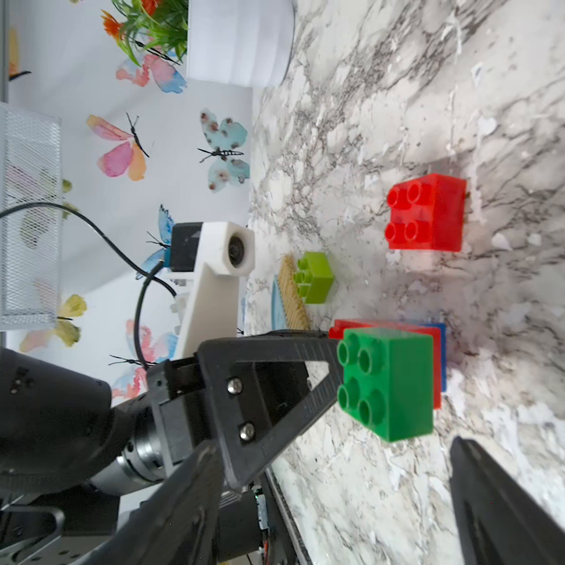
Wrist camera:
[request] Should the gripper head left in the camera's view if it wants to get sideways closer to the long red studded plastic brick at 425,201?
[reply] no
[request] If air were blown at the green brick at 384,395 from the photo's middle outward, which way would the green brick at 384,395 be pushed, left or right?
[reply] right
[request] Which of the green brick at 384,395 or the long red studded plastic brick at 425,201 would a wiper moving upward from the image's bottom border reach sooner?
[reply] the green brick
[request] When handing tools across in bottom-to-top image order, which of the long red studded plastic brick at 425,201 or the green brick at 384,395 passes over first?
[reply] the green brick
